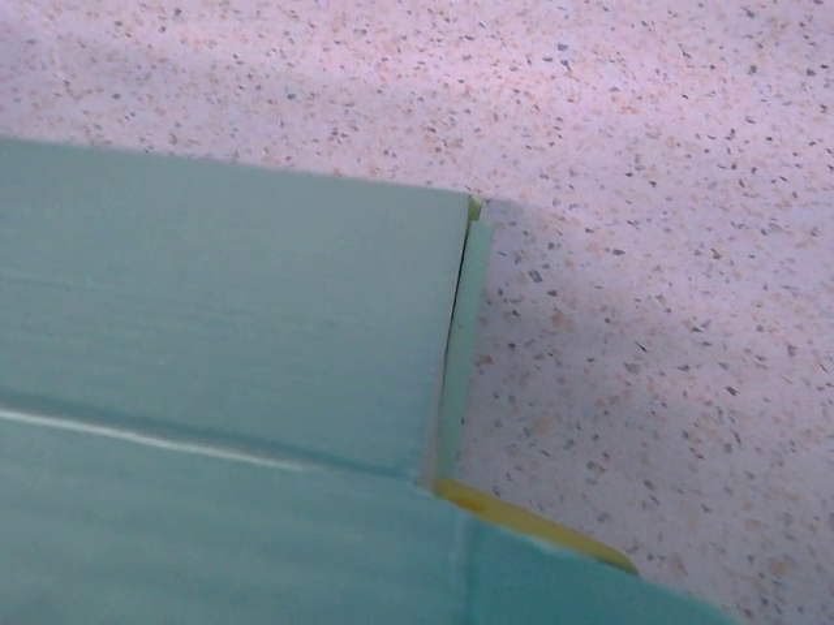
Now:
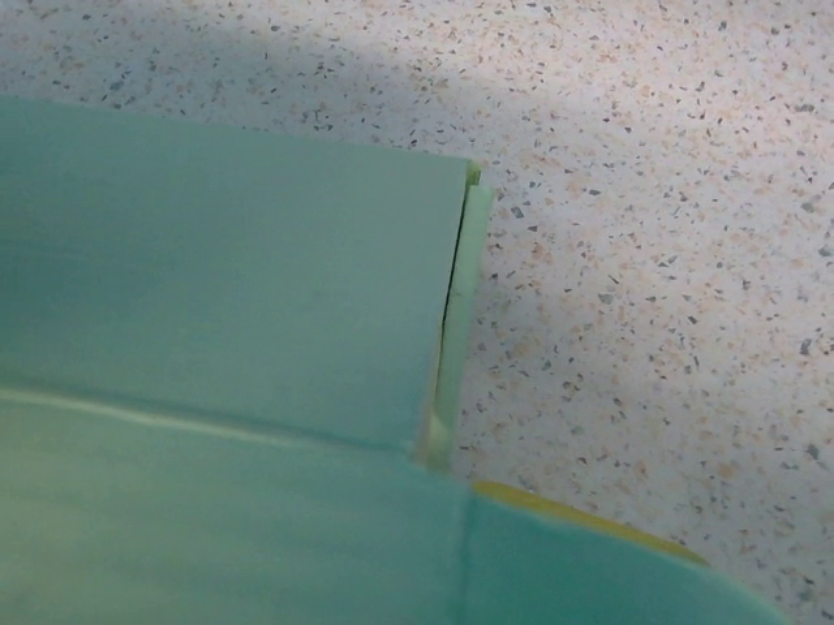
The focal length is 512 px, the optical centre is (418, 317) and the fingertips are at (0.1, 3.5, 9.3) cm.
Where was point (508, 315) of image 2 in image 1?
[527, 388]
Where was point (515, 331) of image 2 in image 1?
[534, 405]
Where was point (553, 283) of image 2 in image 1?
[575, 352]
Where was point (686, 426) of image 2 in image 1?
[728, 514]
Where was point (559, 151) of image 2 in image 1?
[579, 209]
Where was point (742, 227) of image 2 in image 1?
[783, 285]
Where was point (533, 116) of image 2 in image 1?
[551, 173]
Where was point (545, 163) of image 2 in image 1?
[564, 222]
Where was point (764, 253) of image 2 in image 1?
[811, 314]
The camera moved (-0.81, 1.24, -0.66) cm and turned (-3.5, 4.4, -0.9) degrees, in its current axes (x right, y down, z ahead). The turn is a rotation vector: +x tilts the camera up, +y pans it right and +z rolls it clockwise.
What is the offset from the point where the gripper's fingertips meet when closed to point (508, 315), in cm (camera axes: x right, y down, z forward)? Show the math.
Match in image 1: (527, 388)
Lens distortion: small
Corrected for the turn = (527, 388) rotated by (3.5, -4.4, 0.9) degrees = (485, 357)
Disparity in y = 357 − 315 = 42 px
Pixels from centre = 357 − 317 = 40 px
Depth = (focal length × move down − pixels from centre × move ahead) / disparity = (512 × 1.24 − 40 × (-0.66)) / 42 = (634.88 − (-26.4)) / 42 = 661.28 / 42 = 15.7 cm
Right of the camera = (x − centre x) × depth / focal length = (508 − 418) × 15.7 / 512 = 2.8 cm
Down from the camera = (y − centre y) × depth / focal length = (315 − 317) × 15.7 / 512 = -0.1 cm
From the fingertips = (right, down, depth) − fingertips = (2.8, -0.1, 15.7) − (0.1, 3.5, 9.3) = (2.7, -3.6, 6.4) cm
Is that point where the fingertips would close? no
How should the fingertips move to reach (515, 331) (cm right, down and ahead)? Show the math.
Match in image 1: (534, 405)
Lens distortion: small
Corrected for the turn = (534, 405) rotated by (3.5, -4.4, 0.9) degrees = (491, 374)
Disparity in y = 374 − 331 = 43 px
Pixels from centre = 374 − 317 = 57 px
Depth = (focal length × move down − pixels from centre × move ahead) / disparity = (512 × 1.24 − 57 × (-0.66)) / 43 = (634.88 − (-37.62)) / 43 = 672.5 / 43 = 15.6 cm
Right of the camera = (x − centre x) × depth / focal length = (515 − 418) × 15.6 / 512 = 3.0 cm
Down from the camera = (y − centre y) × depth / focal length = (331 − 317) × 15.6 / 512 = 0.4 cm
From the fingertips = (right, down, depth) − fingertips = (3.0, 0.4, 15.6) − (0.1, 3.5, 9.3) = (2.9, -3.1, 6.3) cm
Is that point where the fingertips would close? no
